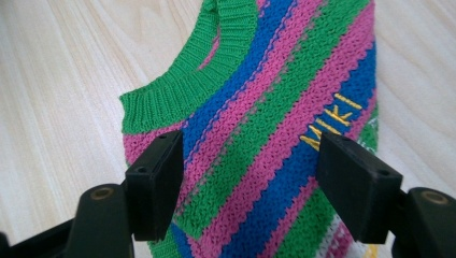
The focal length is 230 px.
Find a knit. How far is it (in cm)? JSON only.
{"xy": [267, 83], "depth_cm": 12.5}
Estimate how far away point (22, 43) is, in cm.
17.5
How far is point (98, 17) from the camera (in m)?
0.170
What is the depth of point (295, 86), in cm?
11.6
